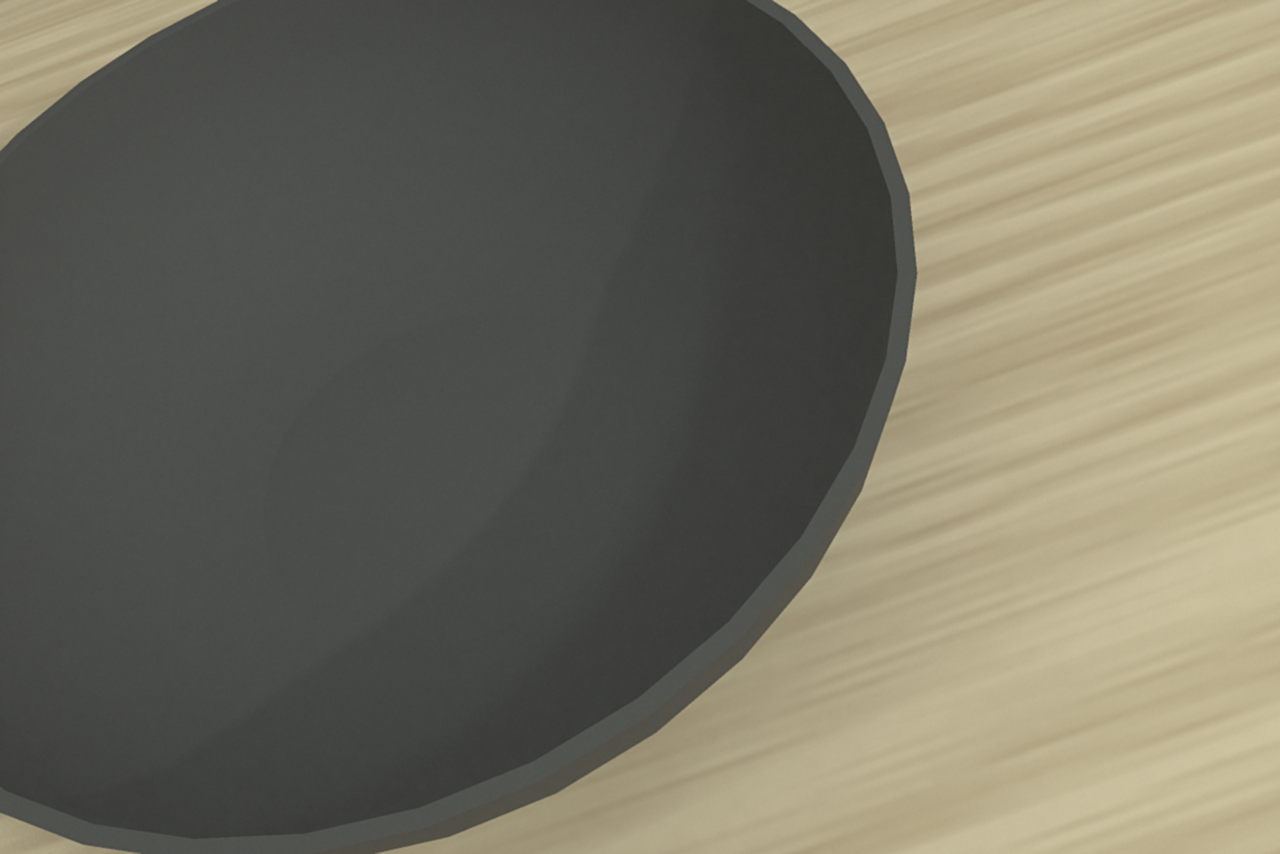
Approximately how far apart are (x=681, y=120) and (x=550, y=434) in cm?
6.9

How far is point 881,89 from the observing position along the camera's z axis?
0.332 meters

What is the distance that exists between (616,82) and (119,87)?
4.02 inches

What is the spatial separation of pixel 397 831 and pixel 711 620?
0.068 m

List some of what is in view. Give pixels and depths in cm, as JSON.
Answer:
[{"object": "bowl", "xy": [421, 403], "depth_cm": 30.5}]

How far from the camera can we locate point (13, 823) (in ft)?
0.902

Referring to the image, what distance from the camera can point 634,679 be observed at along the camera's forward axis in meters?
0.243

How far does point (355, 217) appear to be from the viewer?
32.4cm

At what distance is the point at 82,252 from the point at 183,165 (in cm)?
2.8

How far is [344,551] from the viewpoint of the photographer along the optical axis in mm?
288

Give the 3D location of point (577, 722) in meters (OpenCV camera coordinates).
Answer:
(-0.010, 0.048, 0.240)

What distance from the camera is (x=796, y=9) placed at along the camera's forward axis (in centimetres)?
35.3

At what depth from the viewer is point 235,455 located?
30.6 centimetres

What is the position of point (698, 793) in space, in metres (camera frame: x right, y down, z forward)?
(0.010, 0.062, 0.249)

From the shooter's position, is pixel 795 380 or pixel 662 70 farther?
pixel 662 70

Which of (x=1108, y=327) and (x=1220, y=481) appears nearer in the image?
(x=1220, y=481)

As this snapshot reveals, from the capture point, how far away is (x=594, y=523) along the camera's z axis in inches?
11.00

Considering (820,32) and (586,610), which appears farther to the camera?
(820,32)
